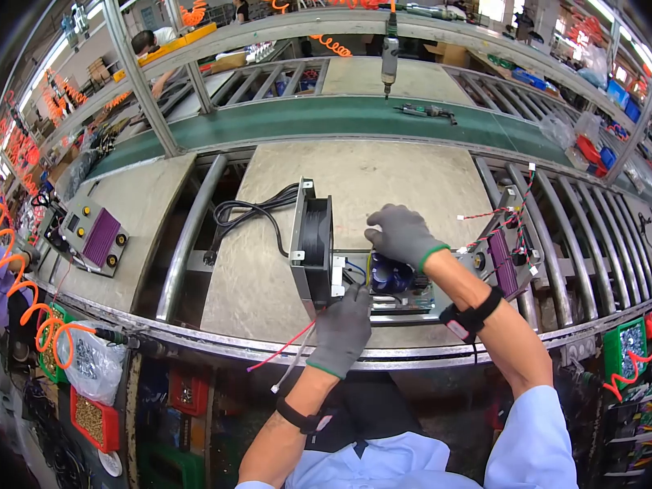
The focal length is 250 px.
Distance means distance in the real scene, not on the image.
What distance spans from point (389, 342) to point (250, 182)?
54.3 cm

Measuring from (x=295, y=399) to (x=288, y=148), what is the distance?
2.231ft

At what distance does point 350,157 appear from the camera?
0.689 metres

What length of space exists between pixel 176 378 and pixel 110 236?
53.9 centimetres

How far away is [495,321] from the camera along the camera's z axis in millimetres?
253

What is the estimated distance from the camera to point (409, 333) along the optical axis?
0.431 metres

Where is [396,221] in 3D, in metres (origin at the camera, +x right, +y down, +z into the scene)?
(0.103, -0.034, 0.356)

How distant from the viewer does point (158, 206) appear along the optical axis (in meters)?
0.683

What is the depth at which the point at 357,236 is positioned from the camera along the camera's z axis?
56.4 centimetres

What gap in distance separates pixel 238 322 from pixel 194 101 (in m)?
1.260

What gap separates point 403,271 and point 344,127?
1.981 ft

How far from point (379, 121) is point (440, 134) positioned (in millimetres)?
223

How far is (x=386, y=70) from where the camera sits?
53.9 centimetres

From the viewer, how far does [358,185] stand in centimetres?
63.2

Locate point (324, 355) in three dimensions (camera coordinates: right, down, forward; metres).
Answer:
(-0.003, 0.163, 0.344)

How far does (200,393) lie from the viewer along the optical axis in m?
0.673

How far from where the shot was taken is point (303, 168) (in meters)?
0.677

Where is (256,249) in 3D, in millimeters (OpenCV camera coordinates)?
(-161, 12, 566)
